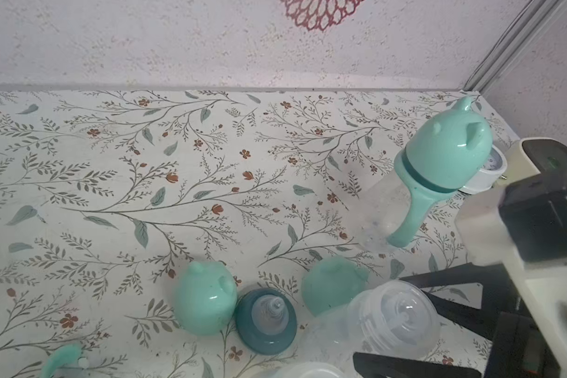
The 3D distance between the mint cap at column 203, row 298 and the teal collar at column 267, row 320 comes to 67 millimetres.
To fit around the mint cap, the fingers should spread 62 millimetres.
